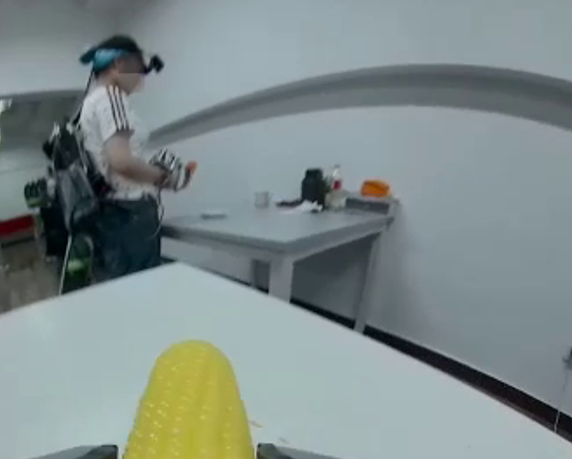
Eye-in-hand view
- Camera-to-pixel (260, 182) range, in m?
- 2.01 metres
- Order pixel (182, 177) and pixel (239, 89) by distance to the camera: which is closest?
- Pixel (182, 177)
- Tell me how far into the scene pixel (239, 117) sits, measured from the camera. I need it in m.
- 2.01 metres
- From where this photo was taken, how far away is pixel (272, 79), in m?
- 1.72 metres
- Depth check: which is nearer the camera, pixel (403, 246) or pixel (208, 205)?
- Pixel (403, 246)
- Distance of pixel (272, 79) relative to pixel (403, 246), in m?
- 1.25 metres
